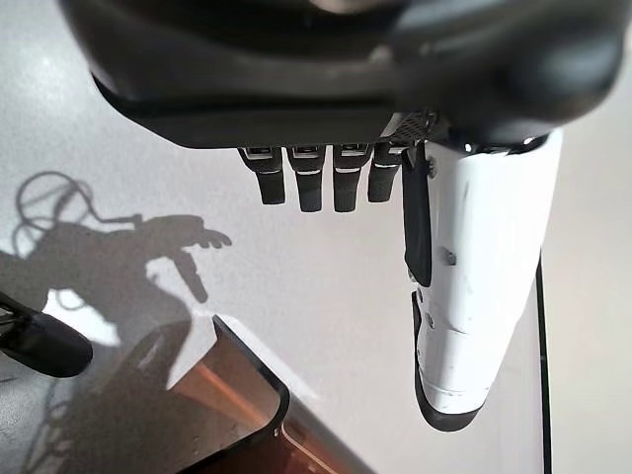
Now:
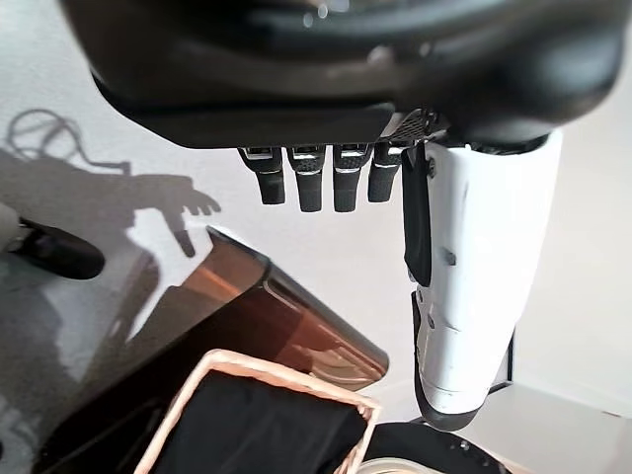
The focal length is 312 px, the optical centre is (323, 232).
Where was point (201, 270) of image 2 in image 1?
[199, 367]
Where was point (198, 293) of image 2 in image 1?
[191, 398]
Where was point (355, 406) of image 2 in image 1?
out of view
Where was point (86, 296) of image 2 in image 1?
[61, 397]
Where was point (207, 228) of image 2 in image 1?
[214, 318]
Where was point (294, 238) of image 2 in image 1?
[307, 333]
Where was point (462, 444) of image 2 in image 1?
out of view
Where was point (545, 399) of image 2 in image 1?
out of view
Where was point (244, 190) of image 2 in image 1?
[259, 278]
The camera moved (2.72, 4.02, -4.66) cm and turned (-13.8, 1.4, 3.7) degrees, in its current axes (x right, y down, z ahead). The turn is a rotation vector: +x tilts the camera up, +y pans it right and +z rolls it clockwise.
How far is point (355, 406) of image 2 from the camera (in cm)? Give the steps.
Match in image 1: out of view, so can't triangulate
Estimated depth ≈ 37.0 cm
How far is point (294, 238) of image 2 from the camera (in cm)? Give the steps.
Match in image 1: (307, 333)
Lens distortion: small
Without the rotation = (307, 333) rotated by (13.8, -1.4, -3.7) degrees = (304, 256)
Parallax in y = 256 − 238 = 18 px
Pixels from centre = 256 − 232 = 24 px
Depth = (focal length × move down − pixels from centre × move ahead) / parallax = (312 × 4.02 − 24 × (-4.66)) / 18 = (1254.24 − (-111.84)) / 18 = 1366.08 / 18 = 75.9 cm
